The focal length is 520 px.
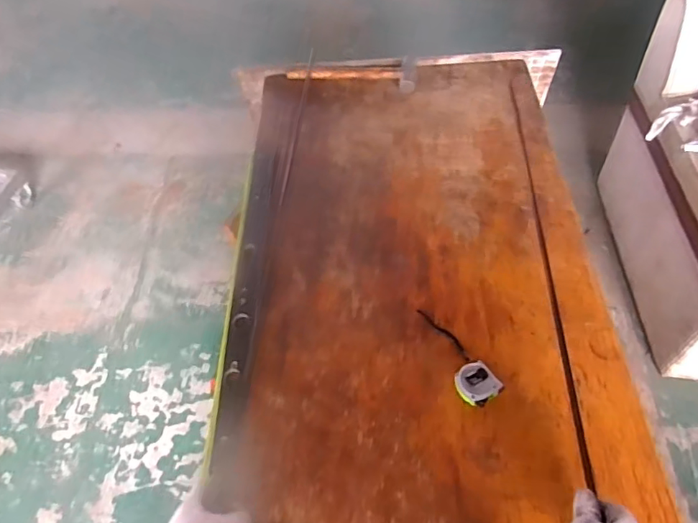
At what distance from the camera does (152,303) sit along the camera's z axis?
1859 millimetres

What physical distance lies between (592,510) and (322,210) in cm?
66.8

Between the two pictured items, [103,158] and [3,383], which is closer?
[3,383]

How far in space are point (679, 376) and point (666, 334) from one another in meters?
0.150

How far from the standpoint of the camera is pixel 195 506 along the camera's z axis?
20.63 inches

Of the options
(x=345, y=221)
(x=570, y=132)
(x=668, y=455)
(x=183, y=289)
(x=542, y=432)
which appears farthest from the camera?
(x=570, y=132)

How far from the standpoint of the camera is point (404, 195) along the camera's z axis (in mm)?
1039

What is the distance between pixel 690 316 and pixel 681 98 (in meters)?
0.638

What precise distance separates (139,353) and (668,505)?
155.5 centimetres

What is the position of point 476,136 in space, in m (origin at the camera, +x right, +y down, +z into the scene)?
(0.280, -0.273, 1.126)

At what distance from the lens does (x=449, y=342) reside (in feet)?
2.746

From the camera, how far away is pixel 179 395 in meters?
1.652

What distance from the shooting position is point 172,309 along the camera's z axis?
1845 mm

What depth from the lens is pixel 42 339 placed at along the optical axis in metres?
1.813

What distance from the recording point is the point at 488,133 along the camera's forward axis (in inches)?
44.32

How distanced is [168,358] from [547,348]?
129.7cm

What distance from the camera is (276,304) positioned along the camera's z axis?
2.976 ft

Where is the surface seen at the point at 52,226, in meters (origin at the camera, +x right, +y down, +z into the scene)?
(-1.181, -0.139, 2.091)

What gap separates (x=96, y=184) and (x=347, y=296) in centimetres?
168.4

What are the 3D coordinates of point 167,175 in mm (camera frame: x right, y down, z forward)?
(-771, -366, 2220)

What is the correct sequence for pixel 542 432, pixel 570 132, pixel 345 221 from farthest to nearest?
pixel 570 132
pixel 345 221
pixel 542 432

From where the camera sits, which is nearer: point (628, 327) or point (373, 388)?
point (373, 388)

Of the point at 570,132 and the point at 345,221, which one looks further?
the point at 570,132
